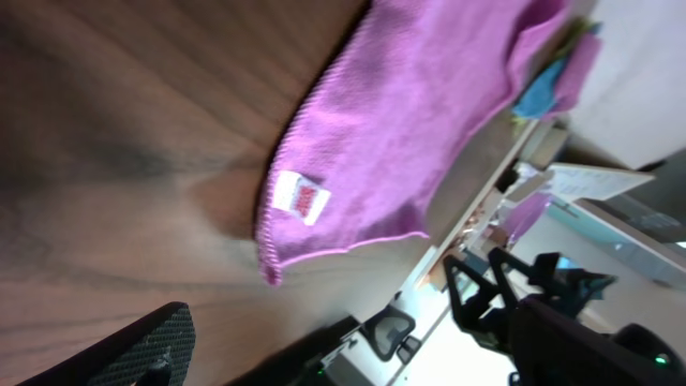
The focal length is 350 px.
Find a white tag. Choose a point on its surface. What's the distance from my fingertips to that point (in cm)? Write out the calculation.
Where the fingertips would meet: pixel (342, 316), depth: about 9.5 cm
White tag: pixel (301, 197), depth: about 17.5 cm
Forward = object depth - fingertip depth = 17.5 - 9.5 = 8.0 cm
Right of the fingertips: about -2.1 cm
Down from the fingertips: about -3.2 cm
Straight-line distance = sqrt(forward^2 + right^2 + down^2) = sqrt(8.0^2 + (-2.1)^2 + (-3.2)^2) = 8.9 cm
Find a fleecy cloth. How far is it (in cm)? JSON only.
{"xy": [427, 73], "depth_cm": 22.6}
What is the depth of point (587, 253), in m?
2.687
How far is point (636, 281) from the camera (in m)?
2.672
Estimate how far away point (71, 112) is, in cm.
8.2
